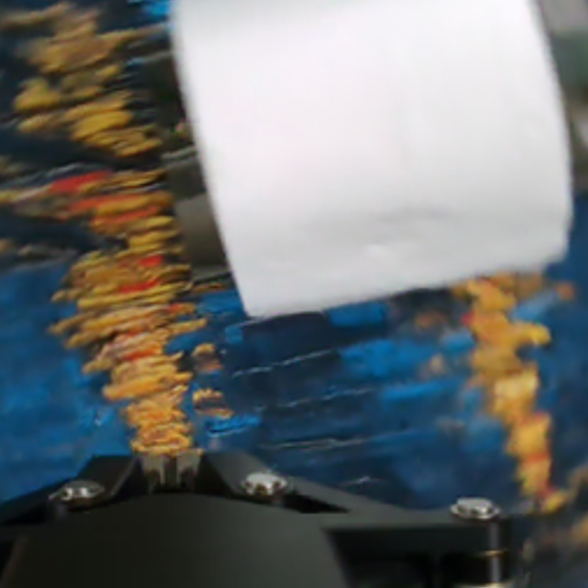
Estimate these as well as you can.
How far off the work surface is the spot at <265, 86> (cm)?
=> 11.0
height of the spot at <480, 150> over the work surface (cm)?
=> 11.1
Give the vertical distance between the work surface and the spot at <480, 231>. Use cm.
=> 9.4
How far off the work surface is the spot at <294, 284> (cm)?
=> 8.8
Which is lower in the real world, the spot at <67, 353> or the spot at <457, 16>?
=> spot at <67, 353>
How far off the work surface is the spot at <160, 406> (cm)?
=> 0.0
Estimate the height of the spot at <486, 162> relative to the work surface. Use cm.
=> 11.0
